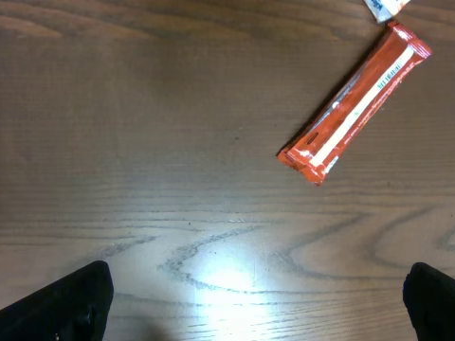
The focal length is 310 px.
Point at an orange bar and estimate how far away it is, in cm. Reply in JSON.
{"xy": [354, 104], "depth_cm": 29.4}
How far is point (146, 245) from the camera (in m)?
0.292
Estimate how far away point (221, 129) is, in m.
0.292
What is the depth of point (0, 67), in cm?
25.0
